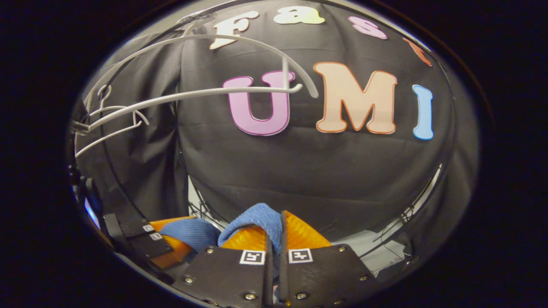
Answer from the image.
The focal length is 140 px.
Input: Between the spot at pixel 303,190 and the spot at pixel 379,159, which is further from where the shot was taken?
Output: the spot at pixel 303,190
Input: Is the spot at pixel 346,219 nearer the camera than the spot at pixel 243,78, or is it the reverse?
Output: the spot at pixel 243,78
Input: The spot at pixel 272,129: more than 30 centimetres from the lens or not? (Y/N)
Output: Y
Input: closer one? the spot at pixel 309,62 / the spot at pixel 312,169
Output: the spot at pixel 309,62
